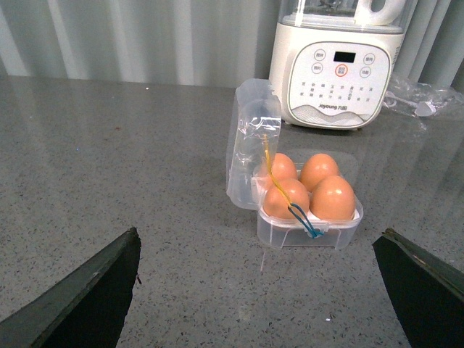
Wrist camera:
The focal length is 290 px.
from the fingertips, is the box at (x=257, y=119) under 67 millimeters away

No.

